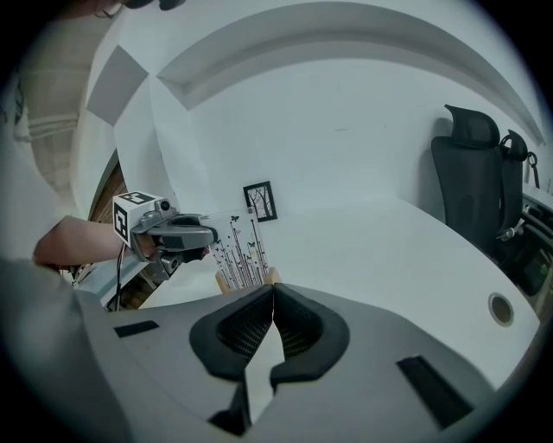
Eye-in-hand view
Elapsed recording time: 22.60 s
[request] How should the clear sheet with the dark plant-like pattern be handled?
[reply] Hold it gently by its edges so it doesn't bend or get smudged.
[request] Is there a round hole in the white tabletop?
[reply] Yes, there is a round hole in the tabletop on the right side.
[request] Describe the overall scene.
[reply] A gripper's dark jaws point over a white table in a room with pale walls. On the left, a person's arm reaches in with another gripper that carries a black-and-white marker cube. Dark office seating stands on the right, and a small dark-framed picture is near the wall.
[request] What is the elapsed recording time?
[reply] 22.60 s
[request] Give the depth of the point located at (242, 242) relative to the camera.
[reply] Roughly 0.171 m from the viewpoint.
